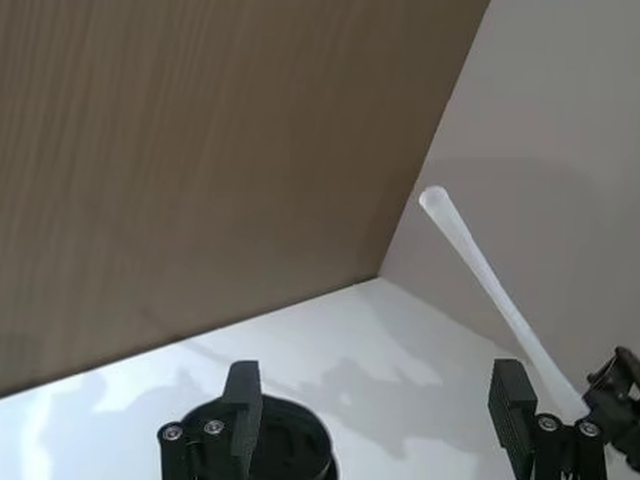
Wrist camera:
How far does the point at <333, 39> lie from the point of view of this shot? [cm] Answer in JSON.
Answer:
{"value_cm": 51.1}
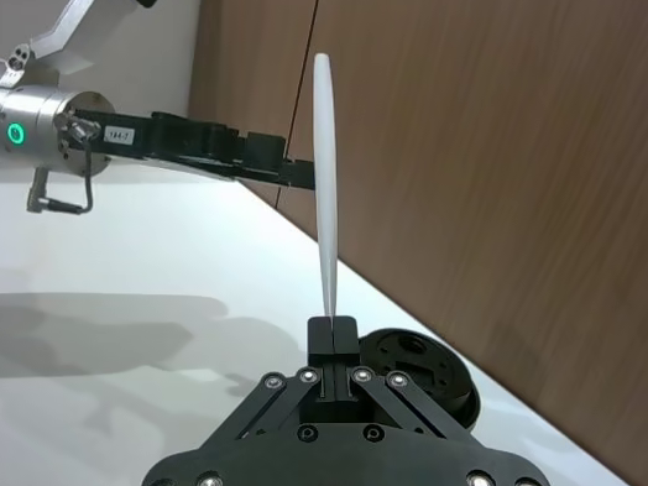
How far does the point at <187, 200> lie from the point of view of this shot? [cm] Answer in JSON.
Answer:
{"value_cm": 76.2}
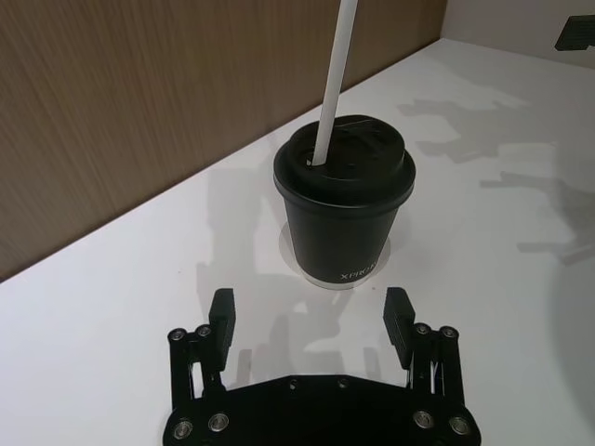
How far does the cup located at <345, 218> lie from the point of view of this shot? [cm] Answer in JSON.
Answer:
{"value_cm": 20.0}
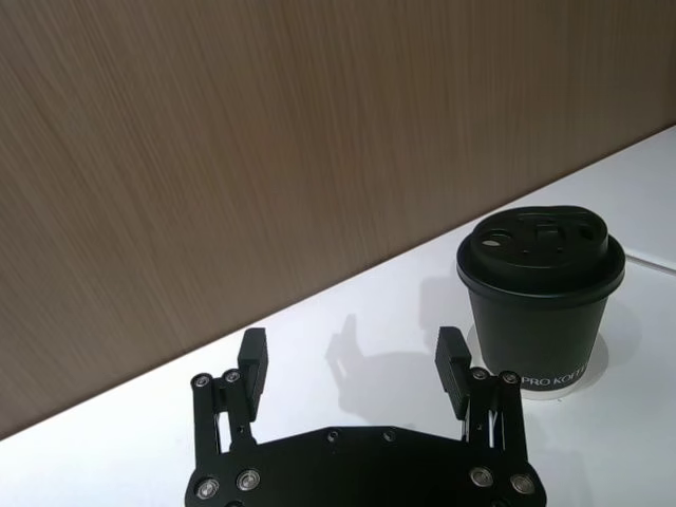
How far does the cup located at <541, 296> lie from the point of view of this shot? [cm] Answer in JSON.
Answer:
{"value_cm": 20.4}
